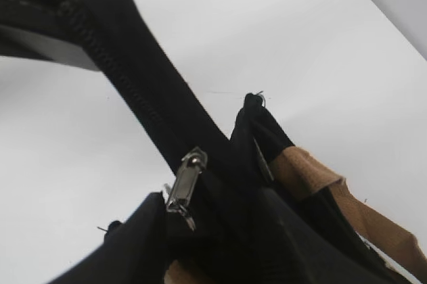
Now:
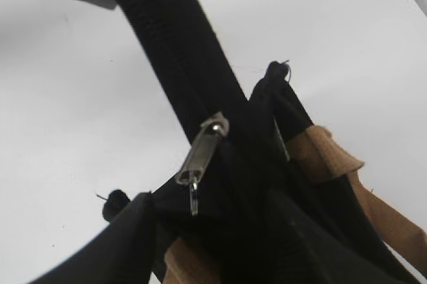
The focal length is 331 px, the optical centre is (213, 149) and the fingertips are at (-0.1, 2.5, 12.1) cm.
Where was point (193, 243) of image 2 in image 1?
[188, 262]
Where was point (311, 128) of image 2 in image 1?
[287, 150]
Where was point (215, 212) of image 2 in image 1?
[207, 234]
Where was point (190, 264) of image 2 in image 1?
out of view
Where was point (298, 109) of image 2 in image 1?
[276, 133]
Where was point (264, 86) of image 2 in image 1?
[243, 115]
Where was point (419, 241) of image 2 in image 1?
[410, 246]
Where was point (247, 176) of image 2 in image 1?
[231, 197]
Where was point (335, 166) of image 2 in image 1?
[312, 182]
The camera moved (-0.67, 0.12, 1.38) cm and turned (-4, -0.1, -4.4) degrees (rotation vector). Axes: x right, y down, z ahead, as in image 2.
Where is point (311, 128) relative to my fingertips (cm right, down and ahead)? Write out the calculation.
Match in image 1: (287, 150)
Lens distortion: small
Without the rotation = (287, 150) rotated by (4, 0.1, 4.4) degrees = (288, 133)
Parallax in x = 288 - 311 = -23 px
Pixels from centre = 288 - 213 = 75 px
Depth = (focal length * move right - pixels from centre * move ahead) / parallax = (331 * (-0.67) - 75 * 1.38) / (-23) = (-221.77 - 103.5) / (-23) = -325.27 / (-23) = 14.1 cm
Right of the camera = (x - centre x) * depth / focal length = (311 - 213) * 14.1 / 331 = 4.2 cm
Down from the camera = (y - centre y) * depth / focal length = (128 - 149) * 14.1 / 331 = -0.9 cm
From the fingertips = (right, down, depth) - fingertips = (4.2, -0.9, 14.1) - (-0.1, 2.5, 12.1) = (4.3, -3.4, 2.0) cm
Would closing now pinch that exact spot? no
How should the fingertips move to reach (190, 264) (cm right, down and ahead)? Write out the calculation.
Match in image 1: out of view, so can't triangulate
Estimated depth: about 13.3 cm
Right of the camera = (x - centre x) * depth / focal length = (190 - 213) * 13.3 / 331 = -0.9 cm
Down from the camera = (y - centre y) * depth / focal length = (264 - 149) * 13.3 / 331 = 4.6 cm
From the fingertips = (right, down, depth) - fingertips = (-0.9, 4.6, 13.3) - (-0.1, 2.5, 12.1) = (-0.8, 2.1, 1.2) cm
Would closing now pinch that exact spot? no
